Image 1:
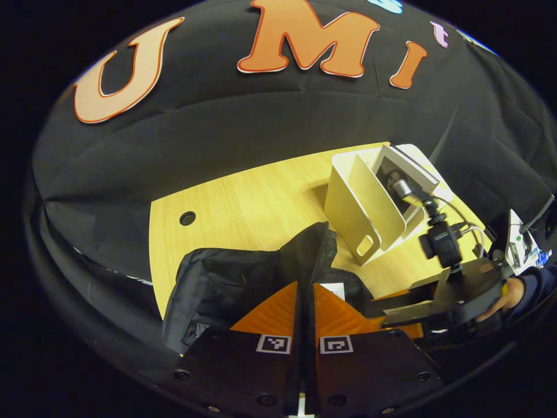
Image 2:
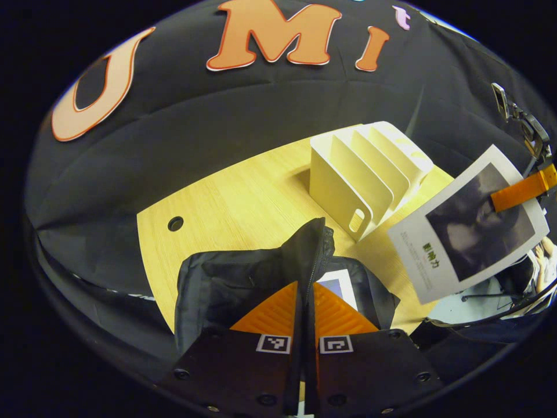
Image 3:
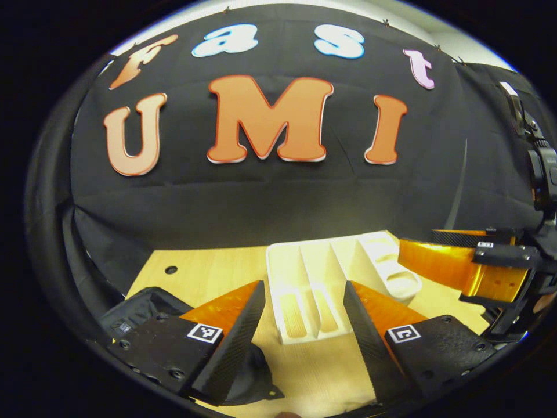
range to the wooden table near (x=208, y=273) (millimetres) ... 597
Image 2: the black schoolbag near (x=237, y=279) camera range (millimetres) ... 334
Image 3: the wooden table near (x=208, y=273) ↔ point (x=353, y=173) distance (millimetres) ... 663
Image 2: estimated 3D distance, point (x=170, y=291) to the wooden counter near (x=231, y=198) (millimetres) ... 347
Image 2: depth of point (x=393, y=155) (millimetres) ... 446
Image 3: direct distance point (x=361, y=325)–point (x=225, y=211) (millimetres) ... 622
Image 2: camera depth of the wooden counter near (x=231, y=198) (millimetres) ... 546
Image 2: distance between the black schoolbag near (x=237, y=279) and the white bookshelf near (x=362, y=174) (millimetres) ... 389
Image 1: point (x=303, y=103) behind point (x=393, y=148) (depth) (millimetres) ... 103
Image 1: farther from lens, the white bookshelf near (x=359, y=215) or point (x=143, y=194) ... point (x=143, y=194)
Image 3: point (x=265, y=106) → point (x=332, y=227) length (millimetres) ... 576
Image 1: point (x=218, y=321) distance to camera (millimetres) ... 276
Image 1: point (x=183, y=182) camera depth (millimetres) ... 572
